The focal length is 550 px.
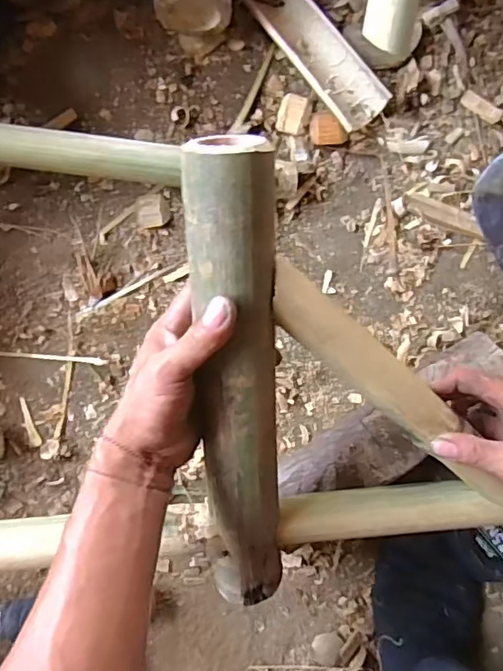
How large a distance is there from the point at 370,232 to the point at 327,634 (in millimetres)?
402

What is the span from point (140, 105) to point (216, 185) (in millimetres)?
298

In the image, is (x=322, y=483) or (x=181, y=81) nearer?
(x=322, y=483)

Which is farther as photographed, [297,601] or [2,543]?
[297,601]

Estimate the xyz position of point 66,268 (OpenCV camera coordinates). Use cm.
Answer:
(-17.6, -6.4, 55.7)

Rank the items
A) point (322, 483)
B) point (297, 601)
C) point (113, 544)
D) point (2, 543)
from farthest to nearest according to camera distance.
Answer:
point (297, 601)
point (322, 483)
point (2, 543)
point (113, 544)

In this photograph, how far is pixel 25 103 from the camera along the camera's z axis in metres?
0.557

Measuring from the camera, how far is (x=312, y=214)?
54.8cm

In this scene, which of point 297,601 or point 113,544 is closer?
point 113,544

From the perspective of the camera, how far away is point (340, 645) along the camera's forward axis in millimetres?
535

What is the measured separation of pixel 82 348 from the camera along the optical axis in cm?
55.5

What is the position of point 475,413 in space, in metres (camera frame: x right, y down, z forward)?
(0.197, 0.068, 0.467)

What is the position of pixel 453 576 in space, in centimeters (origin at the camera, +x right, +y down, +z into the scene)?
(19.9, 23.4, 52.0)

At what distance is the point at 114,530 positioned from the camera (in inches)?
13.38

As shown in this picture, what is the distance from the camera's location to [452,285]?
0.539 meters

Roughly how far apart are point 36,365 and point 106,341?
0.234 ft

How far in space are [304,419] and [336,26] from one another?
38.3 cm

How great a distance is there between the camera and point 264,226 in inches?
12.82

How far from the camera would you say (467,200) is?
53.0 centimetres

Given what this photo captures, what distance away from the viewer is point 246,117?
0.547 m

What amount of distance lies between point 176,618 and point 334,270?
1.259ft

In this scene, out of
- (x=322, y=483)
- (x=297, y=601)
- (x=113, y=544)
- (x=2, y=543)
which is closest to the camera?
(x=113, y=544)

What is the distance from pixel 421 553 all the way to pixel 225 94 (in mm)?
490
